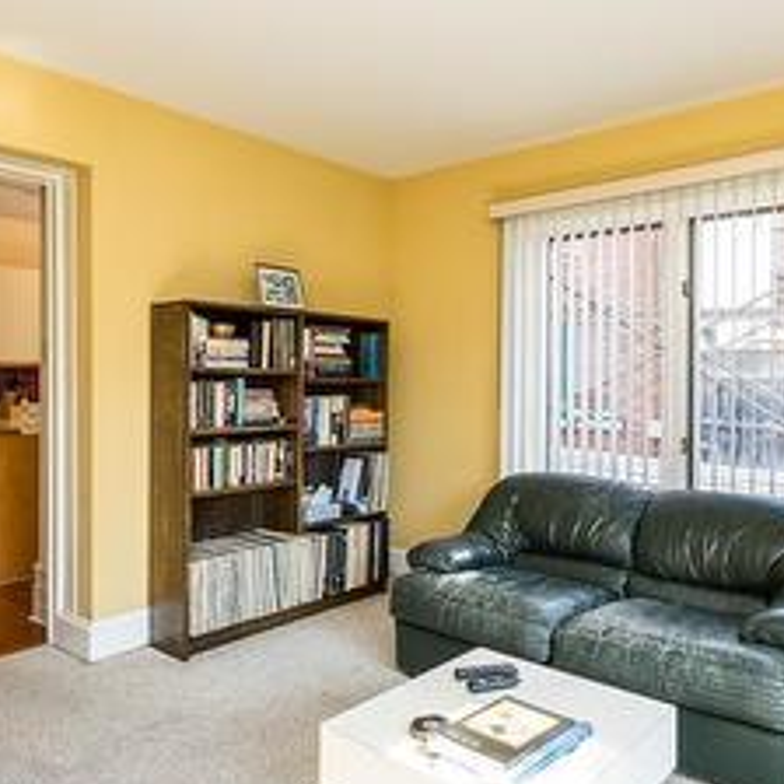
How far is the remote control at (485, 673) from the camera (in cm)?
221.2
